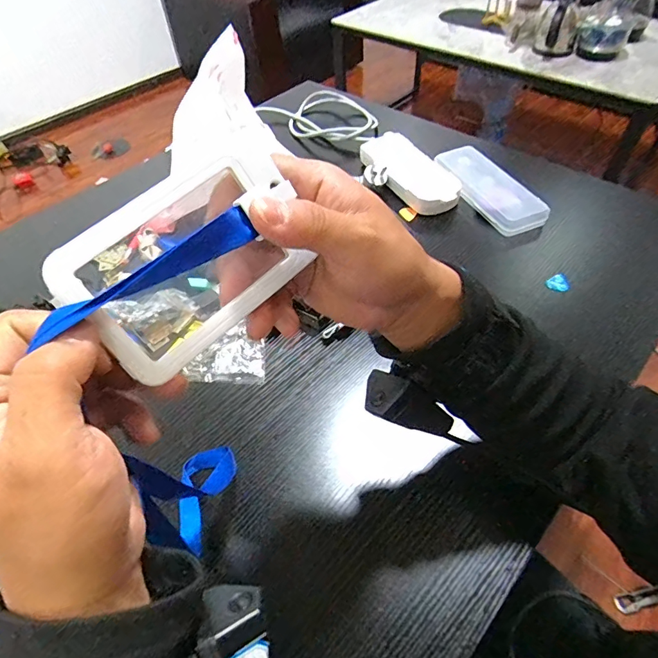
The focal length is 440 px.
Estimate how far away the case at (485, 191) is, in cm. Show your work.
Opposite edges: (439, 153), (536, 229)
Real size ≈ 17.9 cm
Size in the image = sqrt((536 - 439)^2 + (229 - 153)^2) = 123 px
Depth = focal length * real size / size in the image = 440 * 17.9 / 123 = 64.0 cm
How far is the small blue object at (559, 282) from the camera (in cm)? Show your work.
Opposite edges: (544, 283), (569, 283)
Real size ≈ 3.1 cm
Size in the image = 569 - 544 = 25 px
Depth = focal length * real size / size in the image = 440 * 3.1 / 25 = 54.6 cm
